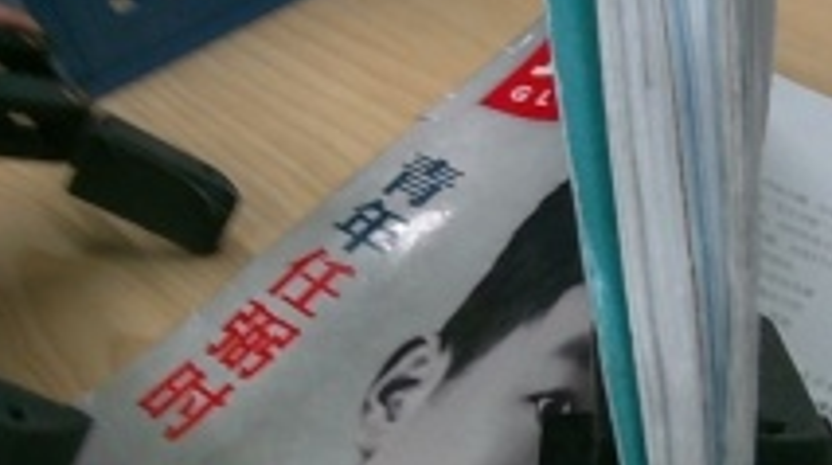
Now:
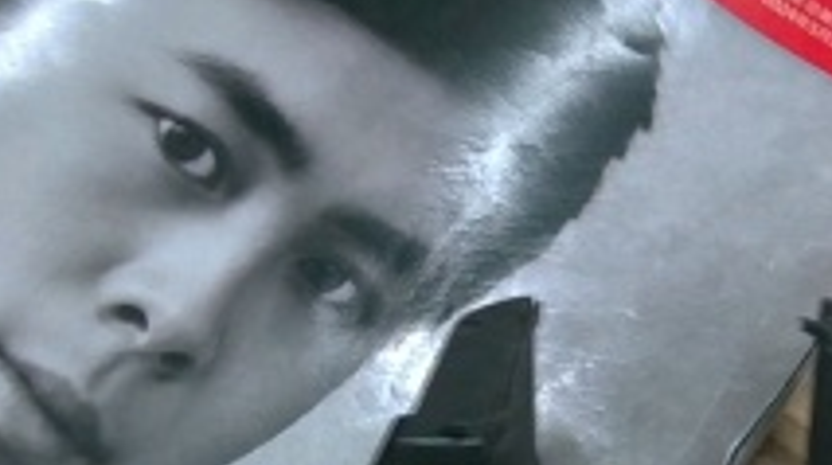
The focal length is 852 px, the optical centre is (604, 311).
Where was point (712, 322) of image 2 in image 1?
out of view
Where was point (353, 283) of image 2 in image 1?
out of view
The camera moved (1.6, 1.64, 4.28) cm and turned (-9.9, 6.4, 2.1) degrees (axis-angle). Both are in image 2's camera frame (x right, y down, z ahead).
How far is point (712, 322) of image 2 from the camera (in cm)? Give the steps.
Same point in image 1: out of view, so can't triangulate
Estimated depth ≈ 10.1 cm
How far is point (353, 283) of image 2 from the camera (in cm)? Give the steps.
Same point in image 1: out of view, so can't triangulate
Estimated depth ≈ 10.4 cm
